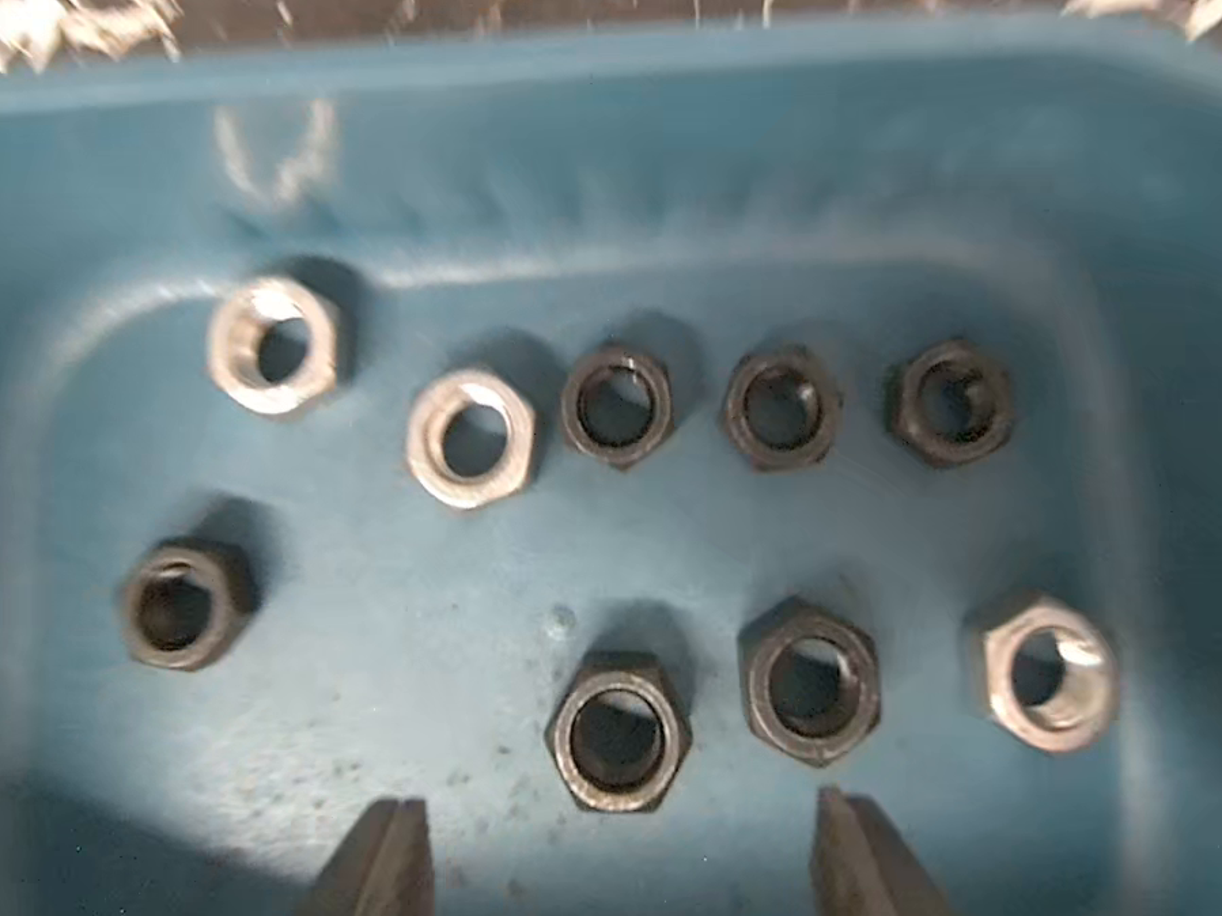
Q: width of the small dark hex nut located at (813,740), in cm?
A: 2.7
